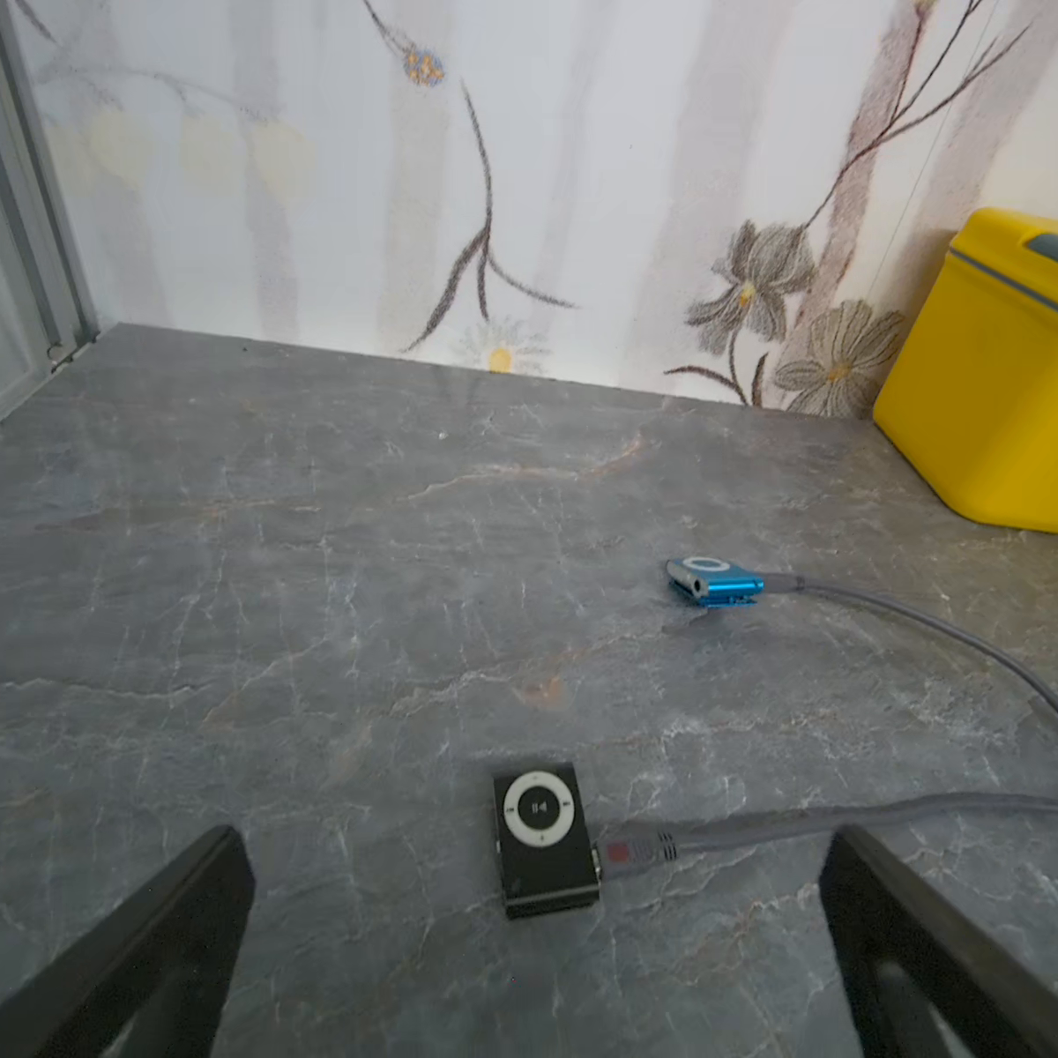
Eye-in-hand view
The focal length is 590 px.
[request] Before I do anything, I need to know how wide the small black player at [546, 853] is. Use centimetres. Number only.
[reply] 2.8
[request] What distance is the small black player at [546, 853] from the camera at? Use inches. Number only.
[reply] 7.1
